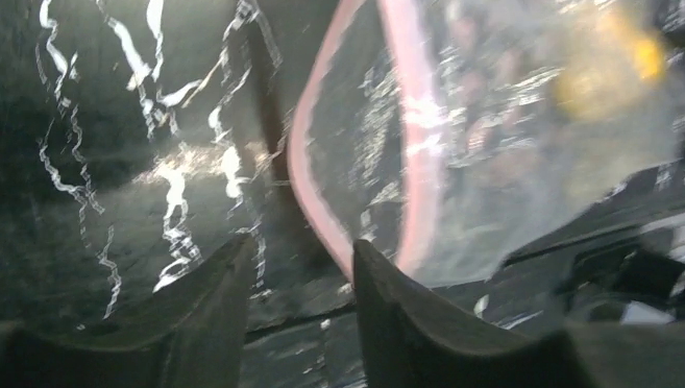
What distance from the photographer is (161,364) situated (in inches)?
2.06

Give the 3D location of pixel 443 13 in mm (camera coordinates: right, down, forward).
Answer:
(67, -120, 304)

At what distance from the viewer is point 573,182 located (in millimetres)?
442

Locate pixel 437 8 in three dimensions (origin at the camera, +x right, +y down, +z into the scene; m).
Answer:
(0.062, -0.122, 0.300)

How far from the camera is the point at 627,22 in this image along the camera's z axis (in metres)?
0.42

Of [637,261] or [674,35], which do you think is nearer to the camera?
[674,35]

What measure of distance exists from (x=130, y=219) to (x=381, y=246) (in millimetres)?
175

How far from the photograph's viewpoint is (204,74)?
0.756 ft

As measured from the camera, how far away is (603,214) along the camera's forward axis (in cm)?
49.2

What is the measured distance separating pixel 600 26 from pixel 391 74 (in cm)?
22.2

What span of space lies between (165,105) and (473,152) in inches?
9.21

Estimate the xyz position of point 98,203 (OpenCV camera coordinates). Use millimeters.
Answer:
(-124, 5, 219)

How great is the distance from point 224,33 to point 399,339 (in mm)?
203

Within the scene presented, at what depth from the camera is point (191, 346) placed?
67 millimetres

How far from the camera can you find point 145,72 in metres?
0.21

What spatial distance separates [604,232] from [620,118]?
12.7 centimetres

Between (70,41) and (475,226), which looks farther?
(475,226)

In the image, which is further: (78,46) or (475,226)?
(475,226)

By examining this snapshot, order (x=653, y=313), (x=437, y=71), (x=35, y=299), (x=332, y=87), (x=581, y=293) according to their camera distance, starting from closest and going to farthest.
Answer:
(x=35, y=299), (x=332, y=87), (x=437, y=71), (x=581, y=293), (x=653, y=313)

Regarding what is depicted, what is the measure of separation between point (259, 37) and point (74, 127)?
0.10 meters

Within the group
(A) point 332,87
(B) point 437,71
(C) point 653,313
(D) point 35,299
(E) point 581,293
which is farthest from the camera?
(C) point 653,313

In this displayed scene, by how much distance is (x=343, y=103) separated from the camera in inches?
11.08

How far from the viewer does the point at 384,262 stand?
11.7 cm
